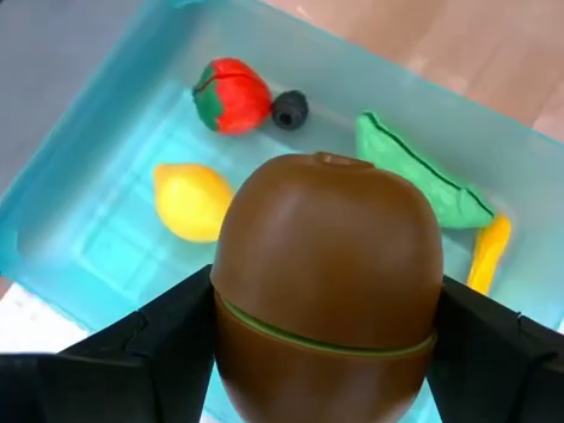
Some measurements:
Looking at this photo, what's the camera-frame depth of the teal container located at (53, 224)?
0.231 m.
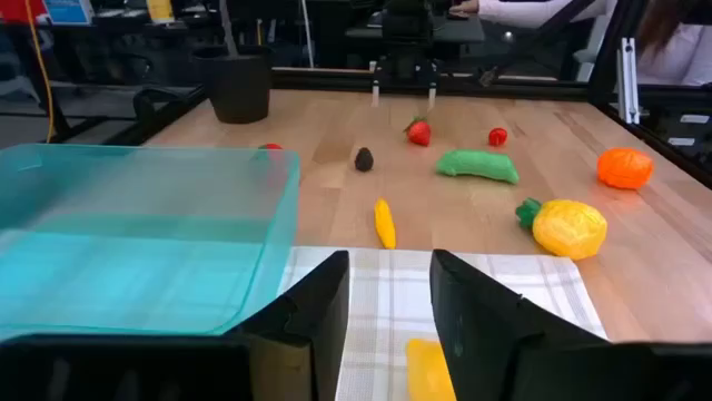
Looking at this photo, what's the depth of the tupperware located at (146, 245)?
0.310 m.
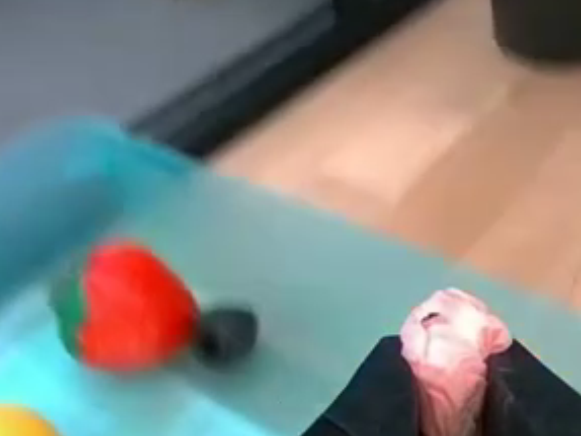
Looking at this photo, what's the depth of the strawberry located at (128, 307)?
0.229 m.
